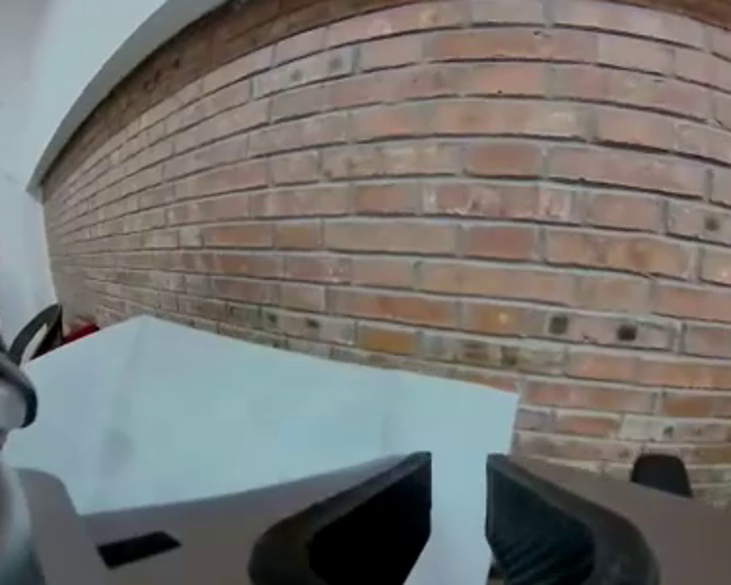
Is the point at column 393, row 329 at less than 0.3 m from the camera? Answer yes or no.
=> no
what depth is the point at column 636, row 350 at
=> It's 0.307 m away.
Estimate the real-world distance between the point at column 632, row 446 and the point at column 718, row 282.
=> Roughly 0.319 m.
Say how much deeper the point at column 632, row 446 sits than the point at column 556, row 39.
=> Estimated 0.049 m.
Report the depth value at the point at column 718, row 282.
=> Depth: 0.222 m.
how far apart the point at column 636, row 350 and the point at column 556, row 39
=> It comes to 0.480 m.
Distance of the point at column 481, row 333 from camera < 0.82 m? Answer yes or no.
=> yes
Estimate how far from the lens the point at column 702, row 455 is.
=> Estimated at 0.254 m.
